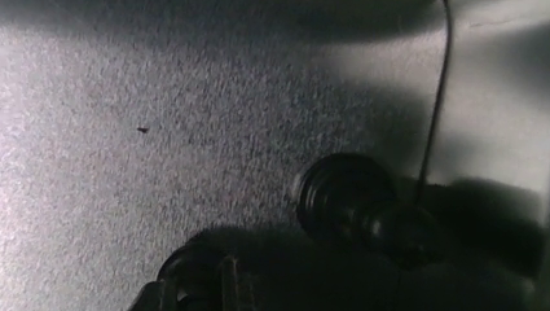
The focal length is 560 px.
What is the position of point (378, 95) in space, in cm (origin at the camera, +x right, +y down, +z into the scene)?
(2.1, -1.3, 12.1)

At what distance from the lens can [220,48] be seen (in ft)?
0.369

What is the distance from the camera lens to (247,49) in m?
0.114

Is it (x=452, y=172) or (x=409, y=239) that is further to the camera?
(x=452, y=172)

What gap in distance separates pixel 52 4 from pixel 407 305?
9.8cm

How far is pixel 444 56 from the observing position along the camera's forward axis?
0.406 ft

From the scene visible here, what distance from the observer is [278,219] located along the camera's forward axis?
118 mm

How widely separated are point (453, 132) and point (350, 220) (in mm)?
33

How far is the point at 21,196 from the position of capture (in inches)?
4.16

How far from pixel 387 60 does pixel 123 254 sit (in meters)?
0.068

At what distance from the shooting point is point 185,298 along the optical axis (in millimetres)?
95

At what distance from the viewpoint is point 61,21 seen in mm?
105

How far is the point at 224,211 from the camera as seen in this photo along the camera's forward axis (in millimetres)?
115

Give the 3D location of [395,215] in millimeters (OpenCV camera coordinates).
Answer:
(21, 10, 103)

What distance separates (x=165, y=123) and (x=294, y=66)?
0.096 ft

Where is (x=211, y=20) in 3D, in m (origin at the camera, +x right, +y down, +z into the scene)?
(-0.013, -0.028, 0.112)

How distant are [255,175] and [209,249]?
0.058 ft

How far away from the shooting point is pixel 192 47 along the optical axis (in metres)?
0.111
